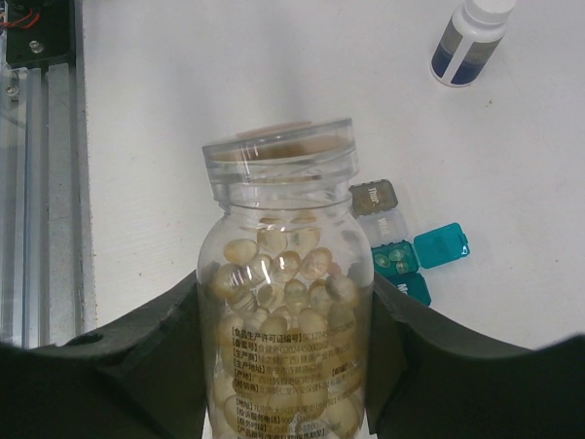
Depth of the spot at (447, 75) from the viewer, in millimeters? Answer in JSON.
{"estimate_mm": 386}
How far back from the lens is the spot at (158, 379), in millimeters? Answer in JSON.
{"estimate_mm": 77}
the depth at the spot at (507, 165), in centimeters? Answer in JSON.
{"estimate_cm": 36.5}
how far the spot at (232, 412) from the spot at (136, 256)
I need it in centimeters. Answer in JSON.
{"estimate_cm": 26.3}
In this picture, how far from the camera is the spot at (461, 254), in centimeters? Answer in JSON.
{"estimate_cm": 29.1}
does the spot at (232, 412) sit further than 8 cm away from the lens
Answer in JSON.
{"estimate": true}
